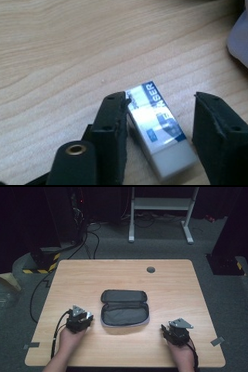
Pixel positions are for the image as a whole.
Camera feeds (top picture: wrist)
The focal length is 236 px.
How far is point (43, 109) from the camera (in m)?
0.117
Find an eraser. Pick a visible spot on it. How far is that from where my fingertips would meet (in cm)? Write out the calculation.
Where the fingertips would meet: at (157, 114), depth ≈ 11.4 cm
Eraser: at (163, 133), depth ≈ 10.1 cm
Forward = object depth - fingertip depth = 10.1 - 11.4 = -1.3 cm
Right of the fingertips ≈ 0.1 cm
Down from the fingertips ≈ 0.8 cm
Total distance = sqrt(forward^2 + right^2 + down^2) = sqrt((-1.3)^2 + 0.1^2 + 0.8^2) = 1.5 cm
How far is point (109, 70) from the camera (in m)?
0.130
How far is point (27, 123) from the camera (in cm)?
11.3
